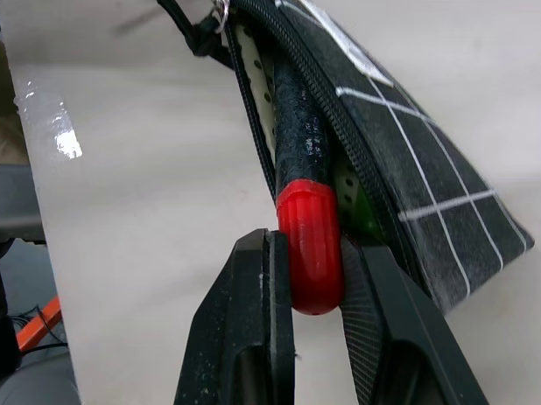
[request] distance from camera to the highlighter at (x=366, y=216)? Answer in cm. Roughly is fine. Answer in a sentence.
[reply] The camera is separated from the highlighter at (x=366, y=216) by 10cm.
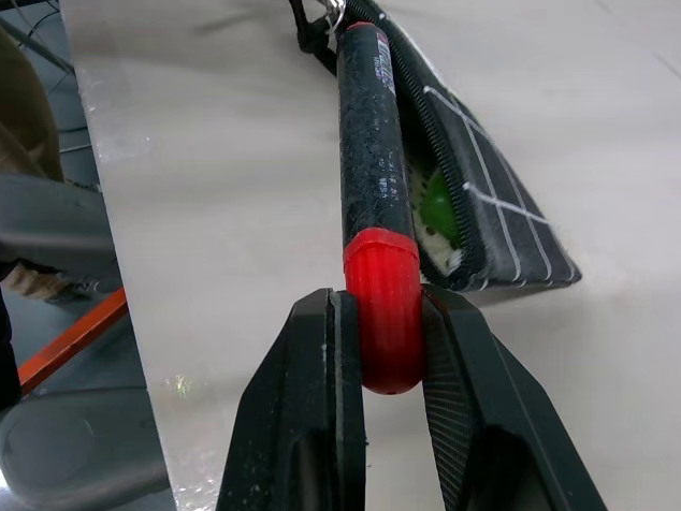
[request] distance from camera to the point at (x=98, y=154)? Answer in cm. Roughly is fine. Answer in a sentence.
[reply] The camera is separated from the point at (x=98, y=154) by 24cm.
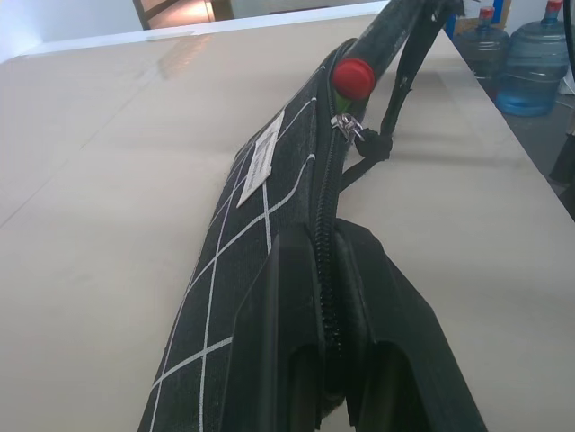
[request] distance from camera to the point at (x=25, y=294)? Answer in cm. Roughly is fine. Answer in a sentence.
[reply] The camera is separated from the point at (x=25, y=294) by 22cm.
